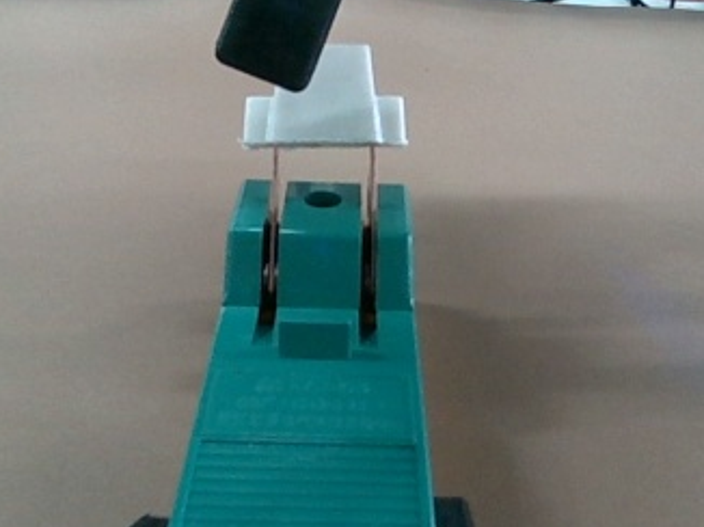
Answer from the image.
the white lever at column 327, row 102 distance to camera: 7.9 in.
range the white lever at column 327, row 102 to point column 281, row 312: 2.2 in.
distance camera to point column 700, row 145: 14.0 in.
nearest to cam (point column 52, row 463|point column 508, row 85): Point column 52, row 463.
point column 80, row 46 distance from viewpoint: 17.8 in.
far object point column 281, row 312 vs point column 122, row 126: Point column 122, row 126.
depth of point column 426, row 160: 13.1 in.
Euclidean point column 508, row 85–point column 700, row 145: 4.0 in.
